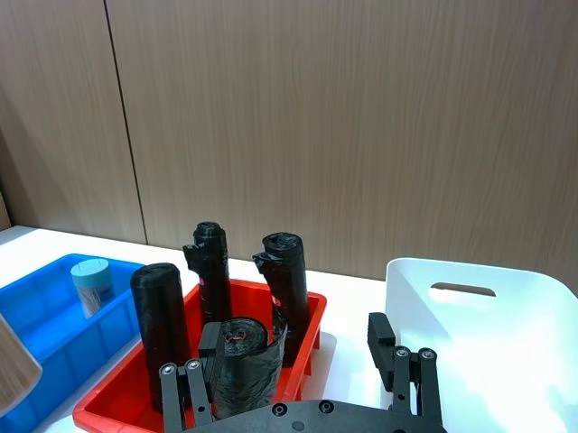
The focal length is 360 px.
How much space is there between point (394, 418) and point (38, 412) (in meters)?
0.407

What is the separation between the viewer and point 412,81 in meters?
0.506

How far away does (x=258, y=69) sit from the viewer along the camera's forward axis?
565mm

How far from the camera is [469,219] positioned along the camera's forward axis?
1.813ft

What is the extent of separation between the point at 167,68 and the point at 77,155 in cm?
29.3

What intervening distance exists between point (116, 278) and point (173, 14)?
43.1 cm

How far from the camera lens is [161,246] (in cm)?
76.1

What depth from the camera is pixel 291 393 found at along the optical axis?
1.052 ft

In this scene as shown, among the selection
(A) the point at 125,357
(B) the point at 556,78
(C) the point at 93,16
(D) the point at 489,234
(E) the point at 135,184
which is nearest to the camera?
(A) the point at 125,357

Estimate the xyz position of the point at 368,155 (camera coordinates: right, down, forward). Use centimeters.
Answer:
(13.0, -9.7, 56.3)

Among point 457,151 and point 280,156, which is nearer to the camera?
point 457,151

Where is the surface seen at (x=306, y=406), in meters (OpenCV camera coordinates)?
(0.006, 0.060, 0.112)

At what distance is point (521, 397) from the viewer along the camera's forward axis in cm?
39.2

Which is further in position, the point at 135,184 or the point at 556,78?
the point at 135,184

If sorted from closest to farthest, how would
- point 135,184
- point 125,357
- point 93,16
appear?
1. point 125,357
2. point 93,16
3. point 135,184

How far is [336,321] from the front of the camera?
1.729ft

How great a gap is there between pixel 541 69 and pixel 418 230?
0.894ft

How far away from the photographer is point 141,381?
368 millimetres

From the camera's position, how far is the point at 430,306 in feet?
1.526

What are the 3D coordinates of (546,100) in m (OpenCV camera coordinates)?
(0.345, -0.155, 0.467)

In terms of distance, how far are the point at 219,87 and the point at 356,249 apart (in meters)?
0.365

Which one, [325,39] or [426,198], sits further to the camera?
[426,198]

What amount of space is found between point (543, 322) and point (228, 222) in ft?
1.675
